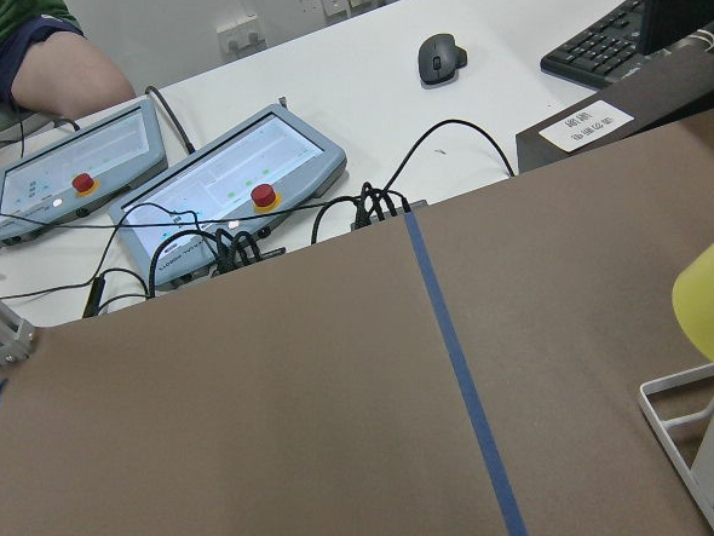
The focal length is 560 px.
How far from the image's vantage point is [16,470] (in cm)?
44.3

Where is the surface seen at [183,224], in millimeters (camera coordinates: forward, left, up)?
(727, 225, 56)

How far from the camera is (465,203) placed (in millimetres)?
498

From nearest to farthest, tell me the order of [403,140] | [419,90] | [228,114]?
[403,140] → [419,90] → [228,114]

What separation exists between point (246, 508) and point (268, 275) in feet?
0.68

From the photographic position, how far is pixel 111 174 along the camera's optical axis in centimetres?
87.1

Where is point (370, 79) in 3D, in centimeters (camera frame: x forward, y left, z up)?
(89.7, -2.2, 30.2)

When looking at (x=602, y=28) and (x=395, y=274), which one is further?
(x=602, y=28)

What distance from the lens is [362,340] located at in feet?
1.42

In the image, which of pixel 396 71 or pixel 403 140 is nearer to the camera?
pixel 403 140

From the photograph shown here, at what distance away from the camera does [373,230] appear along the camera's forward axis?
0.51 metres

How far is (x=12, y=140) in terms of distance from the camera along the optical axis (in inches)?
46.04

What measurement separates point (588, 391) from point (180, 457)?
0.942 feet

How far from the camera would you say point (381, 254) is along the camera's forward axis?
1.595ft

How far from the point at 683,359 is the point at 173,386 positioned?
0.37 metres

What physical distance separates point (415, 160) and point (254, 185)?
0.701ft

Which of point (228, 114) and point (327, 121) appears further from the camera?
point (228, 114)

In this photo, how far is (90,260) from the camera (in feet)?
2.58

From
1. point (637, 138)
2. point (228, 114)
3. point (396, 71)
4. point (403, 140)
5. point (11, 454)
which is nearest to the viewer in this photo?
point (11, 454)

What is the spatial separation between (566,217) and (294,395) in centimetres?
25.9

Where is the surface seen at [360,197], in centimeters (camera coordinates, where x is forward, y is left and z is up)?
(61.7, -0.3, 7.7)

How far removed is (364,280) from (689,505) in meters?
0.27

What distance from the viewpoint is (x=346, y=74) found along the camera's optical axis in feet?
3.04
